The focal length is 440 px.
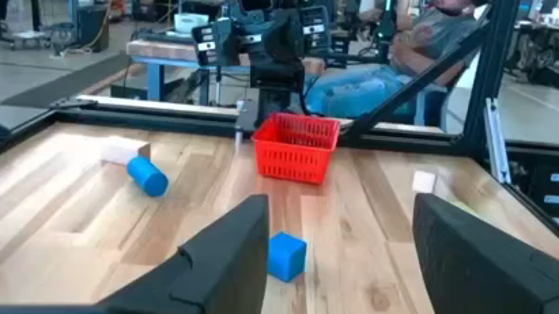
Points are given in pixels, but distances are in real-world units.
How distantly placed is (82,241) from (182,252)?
1.351 ft

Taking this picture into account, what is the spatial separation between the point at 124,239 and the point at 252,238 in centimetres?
40.2

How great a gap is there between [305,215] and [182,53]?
52.88 inches

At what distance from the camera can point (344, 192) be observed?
0.601 metres

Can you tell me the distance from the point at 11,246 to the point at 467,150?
68.9 centimetres

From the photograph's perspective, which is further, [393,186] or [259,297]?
[393,186]

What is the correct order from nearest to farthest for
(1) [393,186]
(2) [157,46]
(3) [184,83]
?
(1) [393,186] → (2) [157,46] → (3) [184,83]

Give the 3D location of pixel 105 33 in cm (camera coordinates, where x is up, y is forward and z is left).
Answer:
(130.5, 469.2, 182.1)

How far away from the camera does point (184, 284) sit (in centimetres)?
6.5

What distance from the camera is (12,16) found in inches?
199.21

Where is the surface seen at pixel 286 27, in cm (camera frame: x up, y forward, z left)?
(16.8, 56.7, -1.0)

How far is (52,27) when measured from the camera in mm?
4949

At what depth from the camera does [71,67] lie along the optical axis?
4.706 meters

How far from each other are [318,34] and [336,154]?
0.226 metres

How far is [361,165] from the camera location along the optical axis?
0.702 m

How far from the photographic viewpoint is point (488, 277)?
7.0 cm

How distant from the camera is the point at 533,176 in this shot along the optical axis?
0.780 m

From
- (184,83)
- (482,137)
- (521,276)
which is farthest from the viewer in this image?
(184,83)

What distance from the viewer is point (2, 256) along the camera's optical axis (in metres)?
0.412

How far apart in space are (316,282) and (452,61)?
0.445 meters

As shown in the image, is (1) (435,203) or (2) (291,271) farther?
(2) (291,271)

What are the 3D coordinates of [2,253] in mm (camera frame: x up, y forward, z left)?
(-87, 416, 250)

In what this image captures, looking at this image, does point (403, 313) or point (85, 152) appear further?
point (85, 152)
